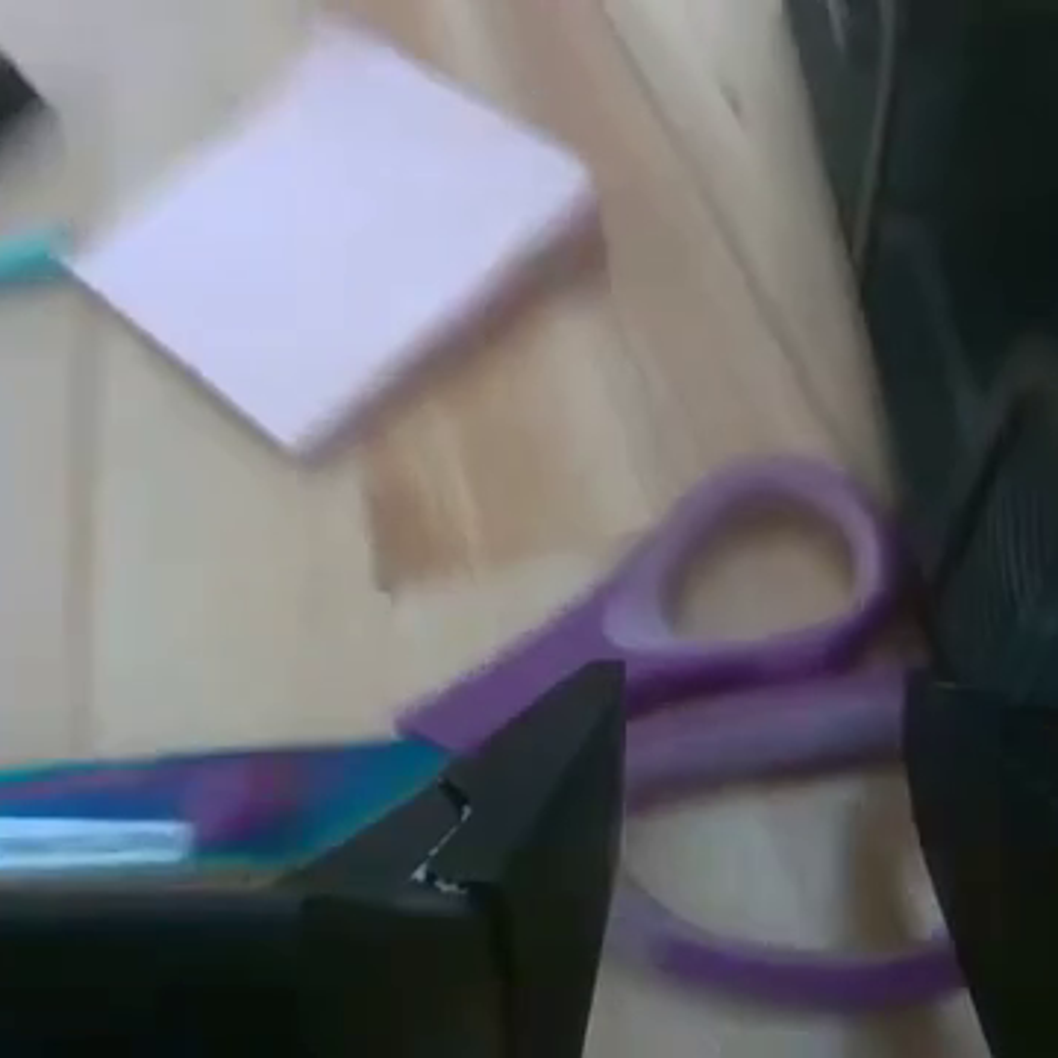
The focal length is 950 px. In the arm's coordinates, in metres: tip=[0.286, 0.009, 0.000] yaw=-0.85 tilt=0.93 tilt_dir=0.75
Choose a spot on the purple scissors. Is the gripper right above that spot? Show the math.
Purple scissors: pixel (762, 692)
Where the gripper would land: (760, 753)
Offset right in the picture ≈ 0.000 m
Offset up in the picture ≈ 0.008 m
Picture right, in the arm's axes = (cos(yaw), sin(yaw)) = (cos(-0.85), sin(-0.85)) = (0.660, -0.751)
Picture up, in the arm's axes = (-sin(yaw), cos(yaw)) = (0.751, 0.660)
Move = offset right × picture right + offset up × picture up = 0.000 × (0.660, -0.751) + 0.008 × (0.751, 0.660) = (0.006, 0.005) m
New position = tip + move = (0.286, 0.009) + (0.006, 0.005) = (0.292, 0.014) m
Length of the move = √(0.006² + 0.005²) = 0.008 m
Lined up (within 0.02 m)? 0.008 < 0.02, so yes
